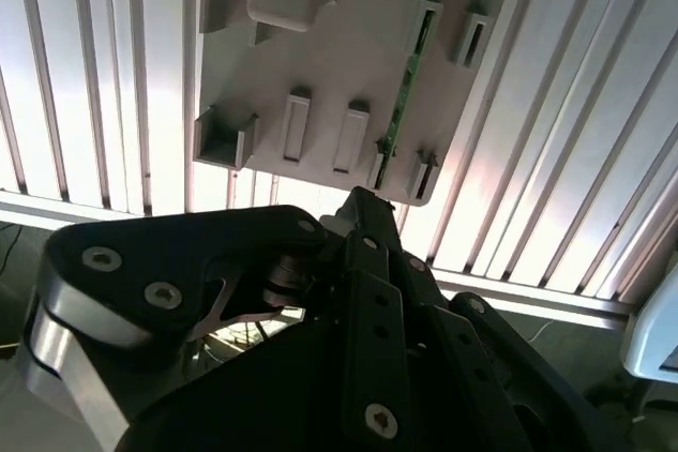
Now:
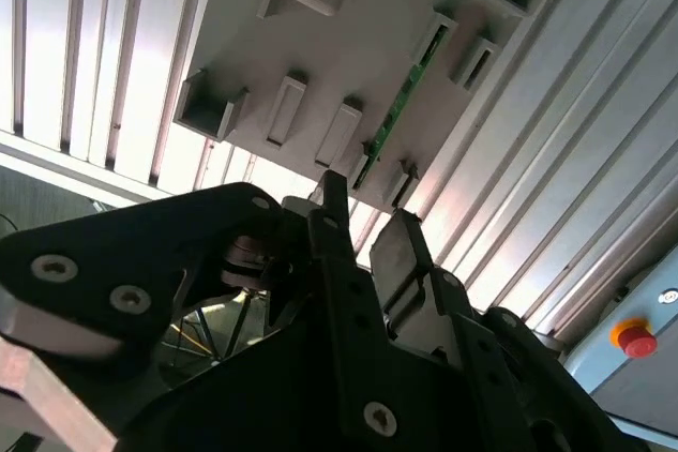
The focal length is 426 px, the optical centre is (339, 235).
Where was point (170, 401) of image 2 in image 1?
on the gripper
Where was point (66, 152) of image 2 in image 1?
[109, 207]
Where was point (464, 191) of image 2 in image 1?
[489, 168]
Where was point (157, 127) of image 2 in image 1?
[183, 168]
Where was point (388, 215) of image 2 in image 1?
[415, 208]
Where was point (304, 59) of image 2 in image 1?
[303, 74]
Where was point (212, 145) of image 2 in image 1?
[235, 174]
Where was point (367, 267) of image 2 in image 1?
hidden
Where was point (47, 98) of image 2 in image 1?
[83, 162]
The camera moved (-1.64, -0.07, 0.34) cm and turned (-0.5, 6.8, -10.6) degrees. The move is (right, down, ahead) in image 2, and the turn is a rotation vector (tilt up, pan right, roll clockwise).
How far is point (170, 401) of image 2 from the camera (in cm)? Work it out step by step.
In image 1: it moves with the camera, so can't triangulate
Depth by eye ≈ 6.2 cm
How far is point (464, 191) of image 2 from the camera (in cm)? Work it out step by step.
In image 1: (489, 168)
Lens distortion: small
Corrected for the turn = (489, 168) rotated by (0.5, -6.8, 10.6) degrees = (444, 190)
Shift in x = 444 - 464 = -20 px
Pixels from centre = 444 - 339 = 105 px
Depth = (focal length * move right - pixels from centre * move ahead) / shift = (426 * (-1.64) - 105 * 0.34) / (-20) = (-698.64 - 35.7) / (-20) = -734.34 / (-20) = 36.7 cm
